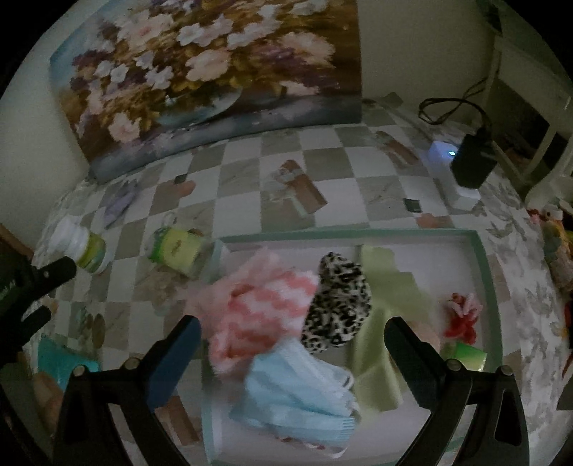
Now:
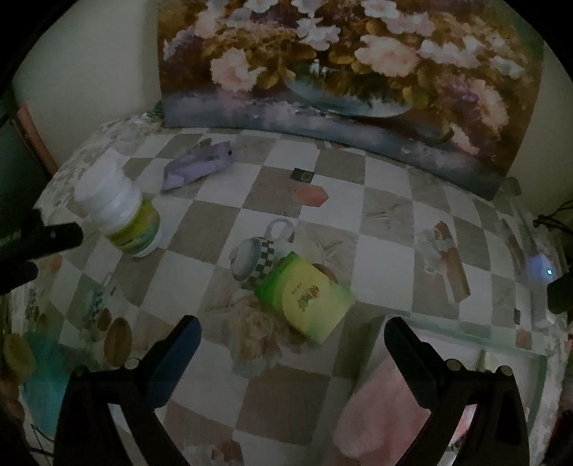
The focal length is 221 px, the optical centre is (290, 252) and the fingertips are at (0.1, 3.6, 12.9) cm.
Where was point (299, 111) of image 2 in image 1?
[173, 135]
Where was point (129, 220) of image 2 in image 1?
[85, 248]
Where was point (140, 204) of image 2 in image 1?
[88, 236]
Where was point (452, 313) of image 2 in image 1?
[307, 223]
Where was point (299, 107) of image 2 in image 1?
[171, 132]
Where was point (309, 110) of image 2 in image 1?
[178, 131]
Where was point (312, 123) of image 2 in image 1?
[185, 138]
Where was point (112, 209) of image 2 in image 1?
[73, 245]
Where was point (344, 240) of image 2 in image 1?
[206, 207]
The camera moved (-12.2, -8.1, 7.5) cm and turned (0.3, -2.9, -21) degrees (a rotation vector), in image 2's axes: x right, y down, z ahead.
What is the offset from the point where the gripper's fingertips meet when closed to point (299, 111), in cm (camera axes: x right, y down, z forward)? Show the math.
In image 1: (173, 135)
Lens distortion: too large to triangulate
Depth ≈ 26.1 cm
Right of the camera ≈ 1.3 cm
Down from the camera ≈ -19.4 cm
From the fingertips = (right, down, depth) - fingertips = (1.3, -19.4, 26.1) - (0.1, 3.6, 12.9) = (1.2, -23.0, 13.2) cm
If I closed now, would that point be between the fingertips? no
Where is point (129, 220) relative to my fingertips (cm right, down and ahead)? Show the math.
In image 1: (85, 248)
Lens distortion: too large to triangulate
Depth ≈ 15.5 cm
Right of the camera ≈ -14.1 cm
Down from the camera ≈ -2.8 cm
From the fingertips = (right, down, depth) - fingertips = (-14.1, -2.8, 15.5) - (0.1, 3.6, 12.9) = (-14.2, -6.4, 2.6) cm
If I closed now, would that point be between the fingertips? no
